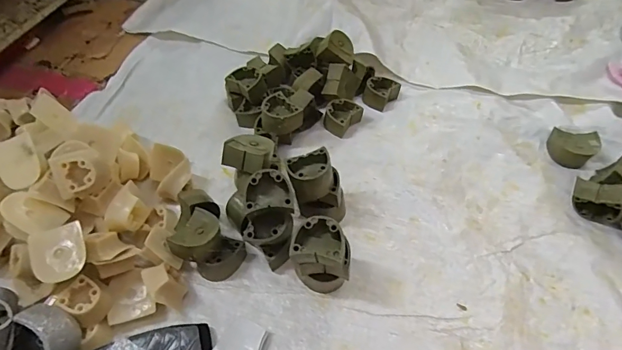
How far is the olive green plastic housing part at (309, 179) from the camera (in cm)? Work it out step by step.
Edges: (307, 153), (322, 197)
Physical span ≈ 4.7 cm
Span in pixels = √((322 − 307)² + (197 − 153)²) = 46 px
Focal length ≈ 410 px
Distance = focal length × physical span ÷ span in pixels = 410 × 4.7 ÷ 46 = 41.9 cm
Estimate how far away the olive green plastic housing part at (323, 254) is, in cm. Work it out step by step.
Edges: (320, 215), (320, 293)
Physical span ≈ 7.1 cm
Span in pixels = 293 − 215 = 78 px
Distance = focal length × physical span ÷ span in pixels = 410 × 7.1 ÷ 78 = 37.3 cm
